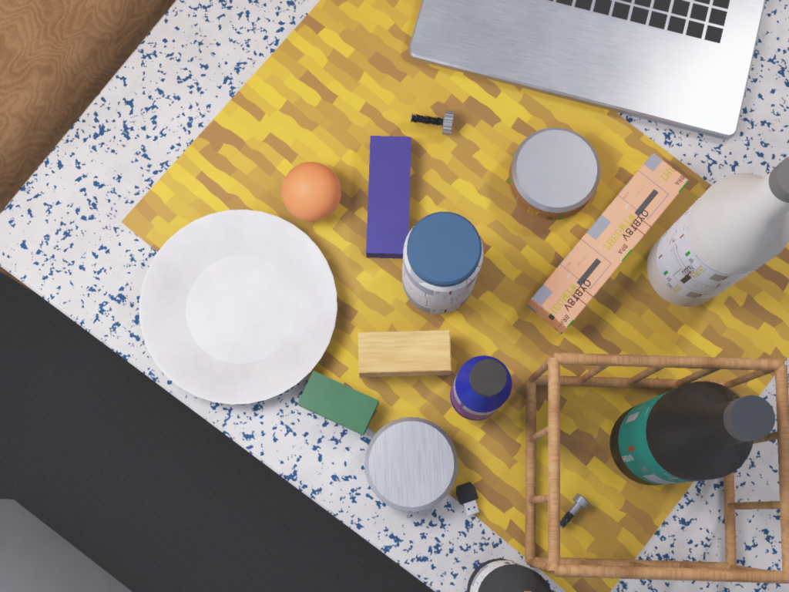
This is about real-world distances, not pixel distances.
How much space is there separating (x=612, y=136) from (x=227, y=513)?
935 mm

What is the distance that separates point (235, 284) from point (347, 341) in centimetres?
12.1

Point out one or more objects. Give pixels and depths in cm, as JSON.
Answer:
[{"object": "jar", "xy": [441, 262], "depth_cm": 93.8}, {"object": "box", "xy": [607, 243], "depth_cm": 104.1}]

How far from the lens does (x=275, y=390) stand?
40.52 inches

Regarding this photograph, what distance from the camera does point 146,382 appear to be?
1774 millimetres

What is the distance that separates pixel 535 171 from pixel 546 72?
0.113 meters

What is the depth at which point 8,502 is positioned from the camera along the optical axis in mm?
1694

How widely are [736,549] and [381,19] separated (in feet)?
2.026

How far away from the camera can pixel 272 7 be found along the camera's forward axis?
1127mm

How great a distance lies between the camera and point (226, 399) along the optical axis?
3.369 ft

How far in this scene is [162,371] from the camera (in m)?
1.031

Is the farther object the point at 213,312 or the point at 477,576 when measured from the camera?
the point at 213,312

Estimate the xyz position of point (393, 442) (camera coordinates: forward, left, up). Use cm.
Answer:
(100.8, 0.1, -13.2)

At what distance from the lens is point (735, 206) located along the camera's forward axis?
2.803 ft

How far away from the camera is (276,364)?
1047 mm

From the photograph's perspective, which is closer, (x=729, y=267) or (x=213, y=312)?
(x=729, y=267)

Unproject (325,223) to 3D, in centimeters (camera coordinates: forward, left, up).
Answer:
(108.3, 6.7, 7.0)
